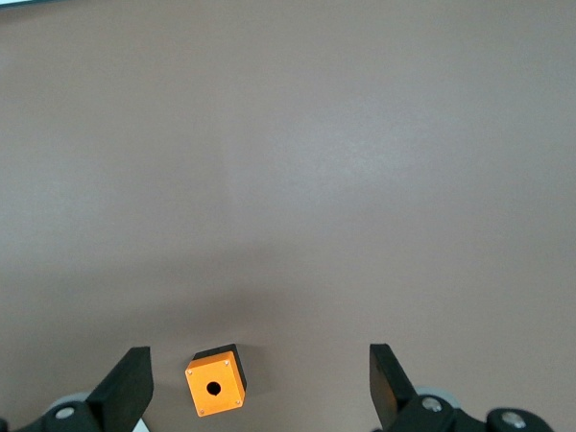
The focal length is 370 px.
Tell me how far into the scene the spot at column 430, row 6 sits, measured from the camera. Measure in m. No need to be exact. 0.58 m.
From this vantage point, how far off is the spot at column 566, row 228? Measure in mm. 599 mm.
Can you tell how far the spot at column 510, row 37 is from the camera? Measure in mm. 582 mm.
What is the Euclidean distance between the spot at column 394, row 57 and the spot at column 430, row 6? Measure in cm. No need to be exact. 10 cm.
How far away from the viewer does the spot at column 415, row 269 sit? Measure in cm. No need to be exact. 61 cm.
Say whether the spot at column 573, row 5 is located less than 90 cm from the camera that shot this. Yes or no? Yes.
